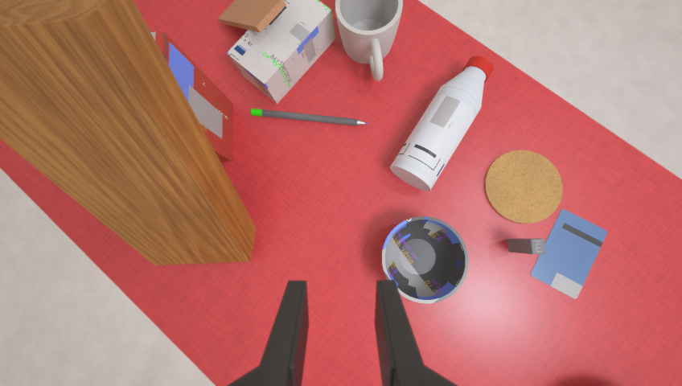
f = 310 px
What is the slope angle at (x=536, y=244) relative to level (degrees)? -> 1
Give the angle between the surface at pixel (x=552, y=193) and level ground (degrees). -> 0
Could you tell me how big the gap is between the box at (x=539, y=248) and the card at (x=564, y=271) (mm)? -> 20
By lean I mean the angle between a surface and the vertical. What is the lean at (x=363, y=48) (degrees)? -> 4
